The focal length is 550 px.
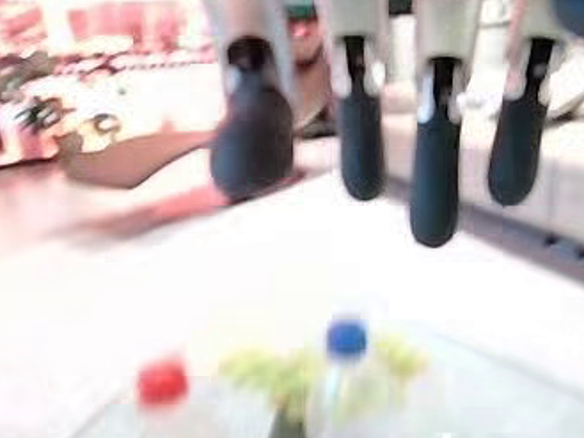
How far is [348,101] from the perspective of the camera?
0.169 meters

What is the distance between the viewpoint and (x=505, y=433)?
0.568 metres

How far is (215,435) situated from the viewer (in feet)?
1.199

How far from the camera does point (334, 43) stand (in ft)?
0.515

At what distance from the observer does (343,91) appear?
167mm

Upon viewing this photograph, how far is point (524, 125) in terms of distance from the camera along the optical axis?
0.154 metres

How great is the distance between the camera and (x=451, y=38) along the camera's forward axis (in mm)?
144

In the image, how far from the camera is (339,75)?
0.164 metres

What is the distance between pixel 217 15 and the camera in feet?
0.382
